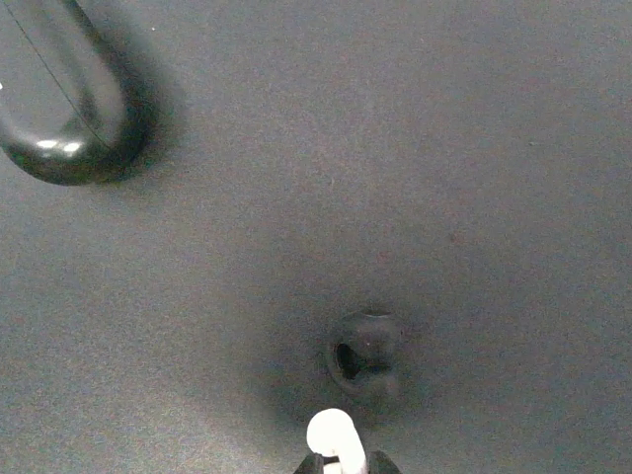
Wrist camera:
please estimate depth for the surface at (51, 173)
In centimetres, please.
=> About 12.0 centimetres.
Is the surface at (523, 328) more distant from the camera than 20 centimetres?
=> nope
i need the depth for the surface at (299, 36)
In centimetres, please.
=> Close to 13.6 centimetres.
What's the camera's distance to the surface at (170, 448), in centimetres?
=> I'd say 12.6 centimetres.
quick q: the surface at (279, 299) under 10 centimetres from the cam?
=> nope
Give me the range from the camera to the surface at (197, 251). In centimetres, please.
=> About 13.1 centimetres.
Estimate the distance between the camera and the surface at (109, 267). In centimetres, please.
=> About 13.3 centimetres.
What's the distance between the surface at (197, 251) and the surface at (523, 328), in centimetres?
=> Estimated: 10.0 centimetres.
